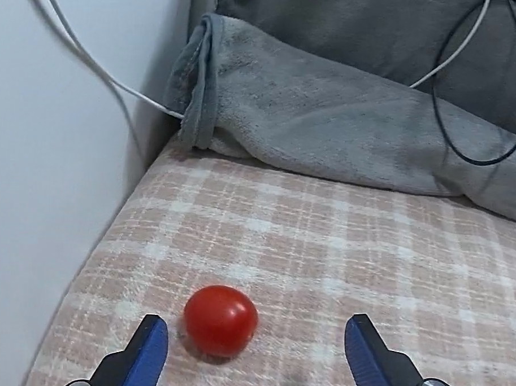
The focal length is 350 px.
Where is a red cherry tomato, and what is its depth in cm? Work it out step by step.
Position in the image: (221, 317)
Opposite edges: (194, 293), (245, 345)
Span in pixels = sqrt((245 - 194)**2 + (345 - 293)**2) = 73 px
Physical span ~ 3.2 cm
Distance from the camera = focal length * physical span / span in pixels = 350 * 3.2 / 73 = 15.3 cm
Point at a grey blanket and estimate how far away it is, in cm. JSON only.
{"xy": [252, 96], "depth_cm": 23.7}
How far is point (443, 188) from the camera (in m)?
0.273
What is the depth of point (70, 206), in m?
0.164
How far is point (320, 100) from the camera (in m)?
0.254
